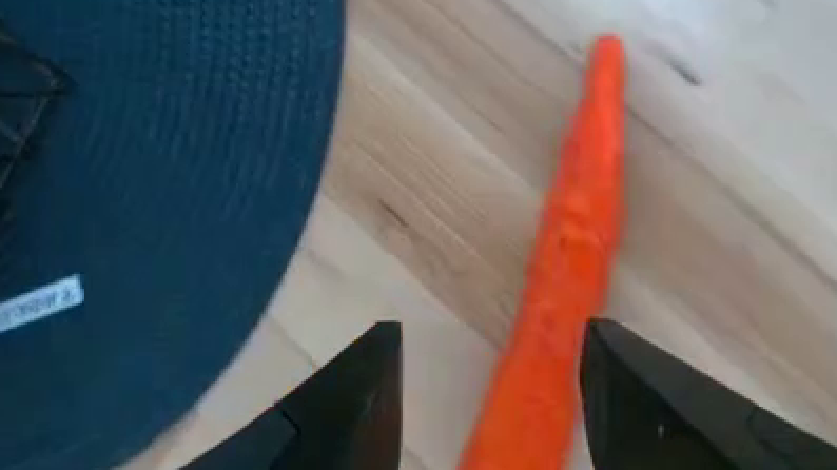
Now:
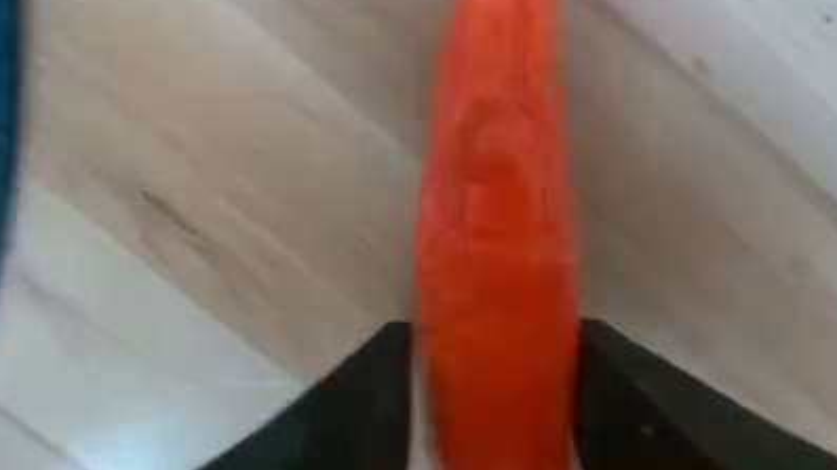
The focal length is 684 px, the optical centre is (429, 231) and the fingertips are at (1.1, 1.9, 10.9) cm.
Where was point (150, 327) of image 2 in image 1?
[377, 282]
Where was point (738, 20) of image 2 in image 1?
[702, 119]
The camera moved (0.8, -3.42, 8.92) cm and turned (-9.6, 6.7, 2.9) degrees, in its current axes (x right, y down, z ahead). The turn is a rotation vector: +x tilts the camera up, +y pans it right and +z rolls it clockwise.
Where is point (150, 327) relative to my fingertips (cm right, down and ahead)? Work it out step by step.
Same point in image 1: (377, 282)
Lens distortion: small
With the camera's turn undone = (377, 282) rotated by (9.6, -6.7, -2.9) degrees = (295, 172)
Shift in y = 172 - 327 = -155 px
Pixels from centre = 172 - 231 = -59 px
Depth = (focal length · move down - pixels from centre · move ahead) / shift = (684 · (-3.42) - (-59) · 8.92) / (-155) = (-2339.28 - (-526.28)) / (-155) = -1813 / (-155) = 11.7 cm
Right of the camera = (x - centre x) · depth / focal length = (150 - 429) · 11.7 / 684 = -4.8 cm
Down from the camera = (y - centre y) · depth / focal length = (327 - 231) · 11.7 / 684 = 1.6 cm
From the fingertips = (right, down, depth) - fingertips = (-4.8, 1.6, 11.7) - (1.1, 1.9, 10.9) = (-5.9, -0.3, 0.8) cm
Between the fingers? no
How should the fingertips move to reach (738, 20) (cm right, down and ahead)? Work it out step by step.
Same point in image 1: (702, 119)
Lens distortion: small
With the camera's turn undone = (702, 119) rotated by (9.6, -6.7, -2.9) degrees = (614, -8)
Shift in x = 614 - 738 = -124 px
Pixels from centre = 614 - 429 = 185 px
Depth = (focal length · move right - pixels from centre · move ahead) / shift = (684 · 0.8 - 185 · 8.92) / (-124) = (547.2 - 1650.2) / (-124) = -1103 / (-124) = 8.9 cm
Right of the camera = (x - centre x) · depth / focal length = (738 - 429) · 8.9 / 684 = 4.0 cm
Down from the camera = (y - centre y) · depth / focal length = (20 - 231) · 8.9 / 684 = -2.7 cm
From the fingertips = (right, down, depth) - fingertips = (4.0, -2.7, 8.9) - (1.1, 1.9, 10.9) = (2.9, -4.6, -2.0) cm
Between the fingers? no
